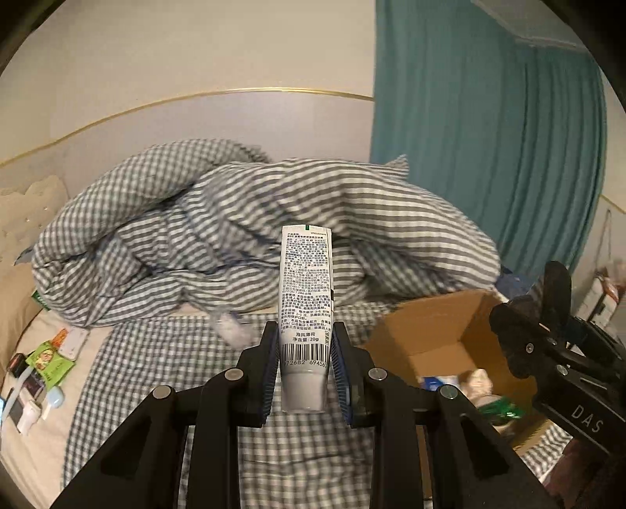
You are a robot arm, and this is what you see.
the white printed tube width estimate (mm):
28
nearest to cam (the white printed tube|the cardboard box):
white printed tube
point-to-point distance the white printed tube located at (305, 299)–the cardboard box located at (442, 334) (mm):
415
